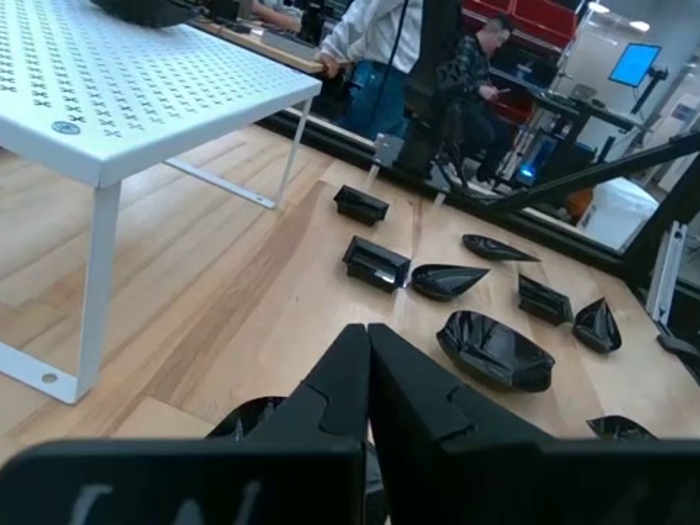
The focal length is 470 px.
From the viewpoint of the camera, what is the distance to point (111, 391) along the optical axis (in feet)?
0.821

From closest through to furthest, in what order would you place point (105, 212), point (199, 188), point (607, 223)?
point (105, 212) → point (199, 188) → point (607, 223)

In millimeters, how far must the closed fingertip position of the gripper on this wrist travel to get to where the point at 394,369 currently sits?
29

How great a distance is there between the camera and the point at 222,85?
1.030 ft

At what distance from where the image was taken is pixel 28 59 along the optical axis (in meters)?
0.227

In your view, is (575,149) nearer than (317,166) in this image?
No

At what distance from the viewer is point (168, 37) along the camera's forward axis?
0.378 m

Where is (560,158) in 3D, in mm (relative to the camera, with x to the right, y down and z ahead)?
(1567, -778, 3600)

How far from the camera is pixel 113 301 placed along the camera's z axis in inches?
12.21

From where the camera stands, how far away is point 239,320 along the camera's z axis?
34.1 cm

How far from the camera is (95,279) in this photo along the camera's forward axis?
21.0cm

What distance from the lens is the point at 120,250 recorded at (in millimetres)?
359

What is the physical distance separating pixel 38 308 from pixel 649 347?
62.3 centimetres

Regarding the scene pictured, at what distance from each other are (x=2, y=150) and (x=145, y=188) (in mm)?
127

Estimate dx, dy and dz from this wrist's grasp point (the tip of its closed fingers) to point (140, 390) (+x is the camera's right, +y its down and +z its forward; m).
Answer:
(-0.122, 0.052, 0.149)

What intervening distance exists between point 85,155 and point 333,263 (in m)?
0.304

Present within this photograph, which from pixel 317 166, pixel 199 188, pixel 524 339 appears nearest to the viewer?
pixel 524 339

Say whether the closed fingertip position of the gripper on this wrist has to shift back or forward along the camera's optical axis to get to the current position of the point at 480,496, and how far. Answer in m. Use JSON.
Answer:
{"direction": "back", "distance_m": 0.063}

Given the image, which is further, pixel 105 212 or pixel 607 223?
pixel 607 223

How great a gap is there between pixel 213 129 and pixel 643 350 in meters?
0.541

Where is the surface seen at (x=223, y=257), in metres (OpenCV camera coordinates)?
(-0.109, -0.004, 0.402)

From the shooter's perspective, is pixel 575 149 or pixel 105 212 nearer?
pixel 105 212

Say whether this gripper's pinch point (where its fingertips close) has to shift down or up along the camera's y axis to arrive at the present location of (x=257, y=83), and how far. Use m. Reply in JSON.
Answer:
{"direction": "up", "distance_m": 0.153}

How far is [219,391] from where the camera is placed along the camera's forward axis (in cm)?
27.9

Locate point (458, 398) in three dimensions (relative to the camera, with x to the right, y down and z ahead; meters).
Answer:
(0.016, 0.020, 0.069)

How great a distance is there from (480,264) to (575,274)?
0.627 ft

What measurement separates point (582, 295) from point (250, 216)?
44.7 centimetres
